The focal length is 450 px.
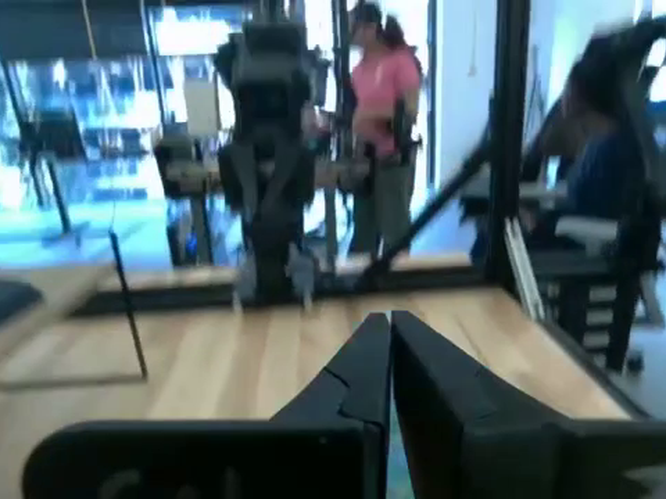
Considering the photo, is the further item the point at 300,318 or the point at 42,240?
the point at 42,240

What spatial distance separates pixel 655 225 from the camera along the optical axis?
70.3cm

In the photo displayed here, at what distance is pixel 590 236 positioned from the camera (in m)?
0.770

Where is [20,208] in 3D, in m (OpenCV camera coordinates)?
(-2.378, -0.311, 3.459)

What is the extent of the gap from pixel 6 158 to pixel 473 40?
3.635 metres

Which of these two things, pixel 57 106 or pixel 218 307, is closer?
pixel 218 307

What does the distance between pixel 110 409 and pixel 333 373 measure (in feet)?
1.634

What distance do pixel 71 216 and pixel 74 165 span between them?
0.396 m

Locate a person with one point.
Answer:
[383,126]

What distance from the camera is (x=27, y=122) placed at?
3.338 meters

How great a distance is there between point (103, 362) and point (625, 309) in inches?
31.53

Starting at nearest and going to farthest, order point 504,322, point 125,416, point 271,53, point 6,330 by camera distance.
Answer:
point 6,330
point 271,53
point 125,416
point 504,322

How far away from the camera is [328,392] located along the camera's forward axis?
2.61 inches

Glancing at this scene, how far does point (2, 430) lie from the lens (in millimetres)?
462

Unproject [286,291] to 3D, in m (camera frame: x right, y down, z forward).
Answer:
(-0.072, 0.067, 0.711)

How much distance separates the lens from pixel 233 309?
0.702 m

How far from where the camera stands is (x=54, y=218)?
3.486 metres

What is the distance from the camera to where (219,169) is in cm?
37.5
